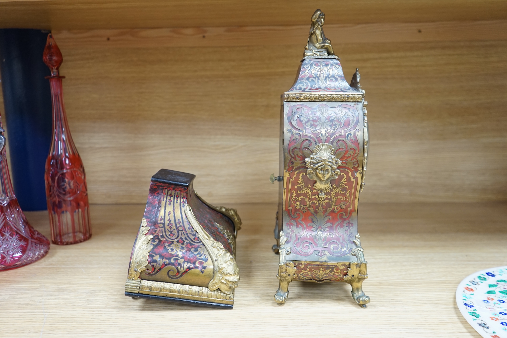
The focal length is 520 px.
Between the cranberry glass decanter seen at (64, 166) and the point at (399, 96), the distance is 69.4 cm.
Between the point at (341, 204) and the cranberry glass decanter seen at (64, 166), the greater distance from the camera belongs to the cranberry glass decanter seen at (64, 166).
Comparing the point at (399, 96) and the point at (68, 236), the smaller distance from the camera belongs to the point at (68, 236).
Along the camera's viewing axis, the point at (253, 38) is 108.2 cm out.
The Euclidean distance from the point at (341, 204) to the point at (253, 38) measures 46.9 cm.
